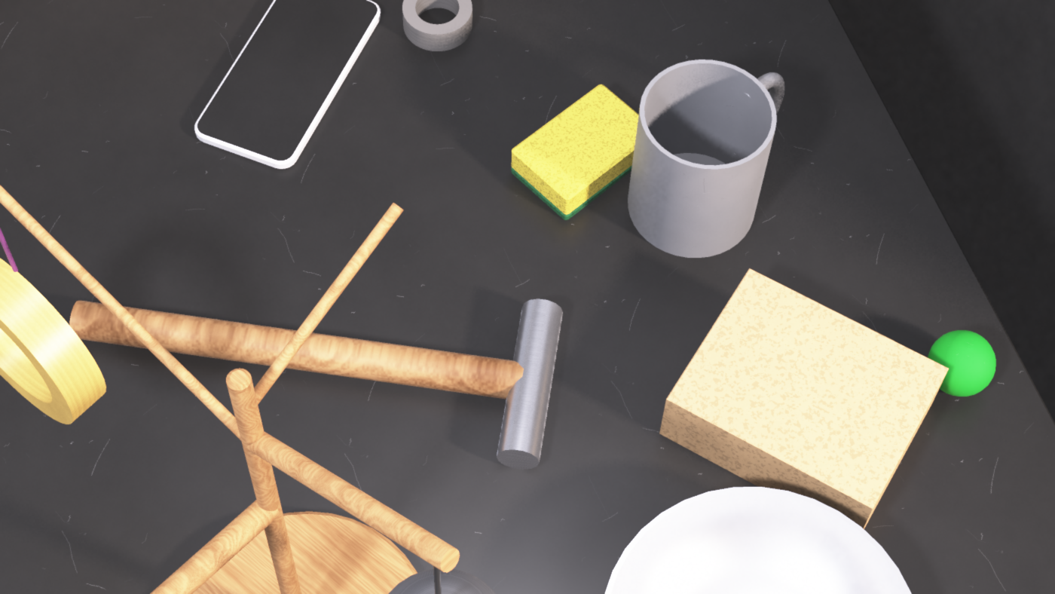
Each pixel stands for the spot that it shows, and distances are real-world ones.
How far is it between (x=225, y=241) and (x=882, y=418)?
17.73 inches

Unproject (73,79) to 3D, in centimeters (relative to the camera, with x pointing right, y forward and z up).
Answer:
(-32.5, 124.2, 15.6)

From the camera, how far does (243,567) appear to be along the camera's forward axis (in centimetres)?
103.7

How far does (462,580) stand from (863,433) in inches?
13.65

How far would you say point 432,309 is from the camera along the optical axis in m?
1.150

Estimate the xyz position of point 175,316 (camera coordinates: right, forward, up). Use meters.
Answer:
(-0.226, 1.114, -0.013)

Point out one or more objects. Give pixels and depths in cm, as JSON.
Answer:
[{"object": "sponge", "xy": [579, 152], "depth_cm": 118.6}, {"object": "phone", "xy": [286, 78], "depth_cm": 123.7}]

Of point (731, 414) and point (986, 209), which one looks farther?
point (986, 209)

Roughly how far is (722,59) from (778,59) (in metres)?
0.041

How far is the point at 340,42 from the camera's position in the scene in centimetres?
125.5

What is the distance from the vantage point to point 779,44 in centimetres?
127.5

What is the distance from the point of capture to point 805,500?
103.1cm

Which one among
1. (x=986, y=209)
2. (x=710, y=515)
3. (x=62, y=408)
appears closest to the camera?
(x=62, y=408)

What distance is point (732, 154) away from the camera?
1199 mm

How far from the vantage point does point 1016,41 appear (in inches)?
57.79

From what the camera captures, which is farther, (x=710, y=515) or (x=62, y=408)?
(x=710, y=515)

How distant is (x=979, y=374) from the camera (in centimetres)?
109.4

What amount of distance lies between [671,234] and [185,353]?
1.079ft
